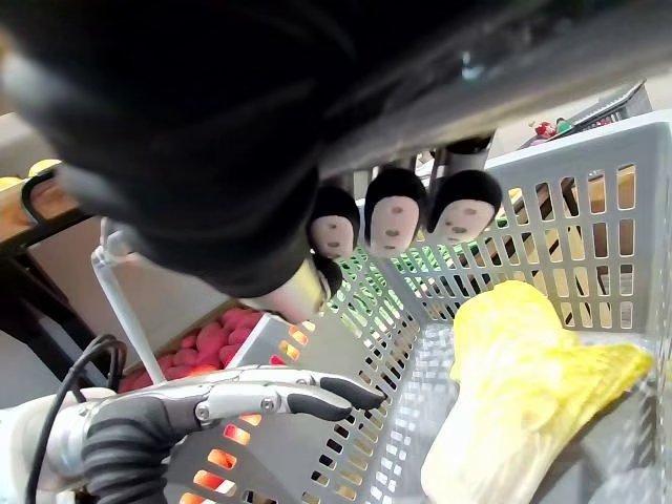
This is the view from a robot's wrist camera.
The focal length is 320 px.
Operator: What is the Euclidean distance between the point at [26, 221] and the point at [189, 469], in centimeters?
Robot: Looks like 56.6 cm.
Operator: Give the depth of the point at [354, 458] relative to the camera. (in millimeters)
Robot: 309 mm from the camera.
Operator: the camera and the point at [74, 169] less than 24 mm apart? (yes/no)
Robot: no
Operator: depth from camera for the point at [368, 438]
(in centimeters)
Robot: The depth is 32.6 cm.
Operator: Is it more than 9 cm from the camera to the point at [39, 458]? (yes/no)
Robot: yes
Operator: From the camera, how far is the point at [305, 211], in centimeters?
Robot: The camera is 7.1 cm from the point at [305, 211].
